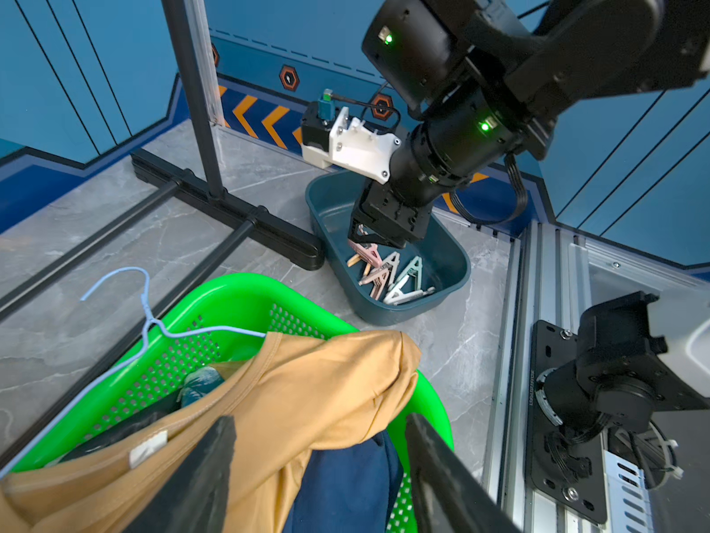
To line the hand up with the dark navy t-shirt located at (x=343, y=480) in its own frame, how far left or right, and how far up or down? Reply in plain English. To center the dark navy t-shirt located at (x=343, y=480) on the tool axis, the gripper moves 1.5 centimeters to the right and 14.6 centimeters down.
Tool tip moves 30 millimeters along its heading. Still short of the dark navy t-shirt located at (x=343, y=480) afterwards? Yes
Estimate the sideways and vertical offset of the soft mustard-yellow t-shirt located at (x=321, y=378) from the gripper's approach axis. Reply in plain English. The in-plane displacement from the gripper axis to the soft mustard-yellow t-shirt located at (x=321, y=378) amounts to 0.1 centimeters to the left and 9.5 centimeters down.
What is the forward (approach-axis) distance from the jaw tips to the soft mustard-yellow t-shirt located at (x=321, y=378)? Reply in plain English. The approach depth from the fingertips to the soft mustard-yellow t-shirt located at (x=321, y=378) is about 10.8 centimeters.
